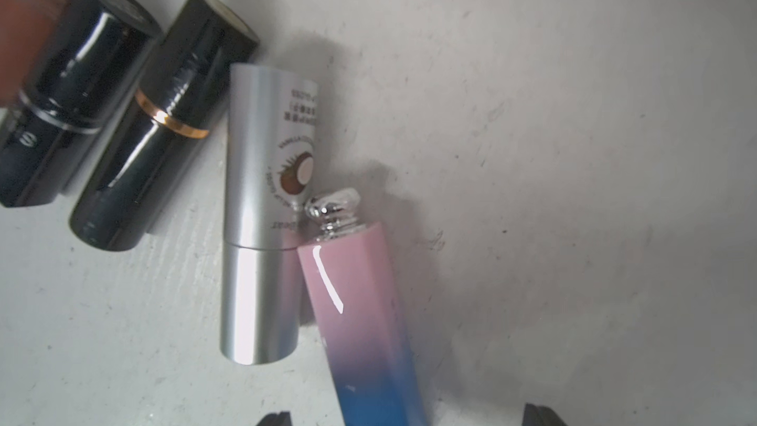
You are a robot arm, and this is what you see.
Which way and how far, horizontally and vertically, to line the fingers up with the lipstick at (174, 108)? The horizontal and vertical correction to target the lipstick at (174, 108) is 0.059 m left and 0.071 m up.
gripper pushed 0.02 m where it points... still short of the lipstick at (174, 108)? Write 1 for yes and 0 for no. 1
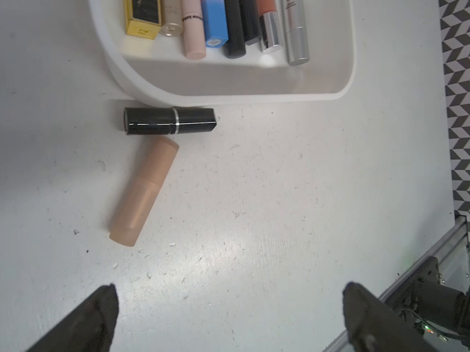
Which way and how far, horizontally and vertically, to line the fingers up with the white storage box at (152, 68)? The horizontal and vertical correction to target the white storage box at (152, 68) is 0.059 m left and 0.058 m up.
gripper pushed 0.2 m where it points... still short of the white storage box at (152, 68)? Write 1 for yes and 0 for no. 0
